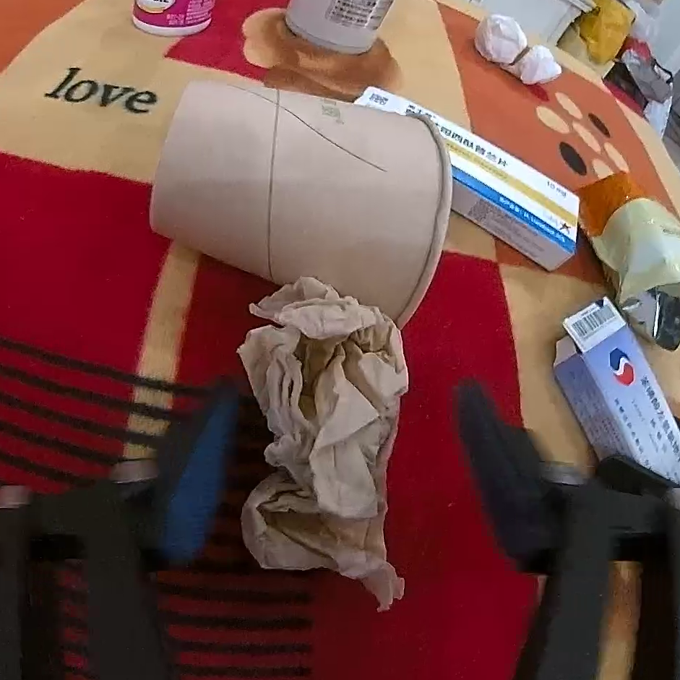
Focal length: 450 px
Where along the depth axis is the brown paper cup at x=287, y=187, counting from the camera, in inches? Depth: 4.8 inches.
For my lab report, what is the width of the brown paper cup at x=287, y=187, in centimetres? Just about 6.1 centimetres.
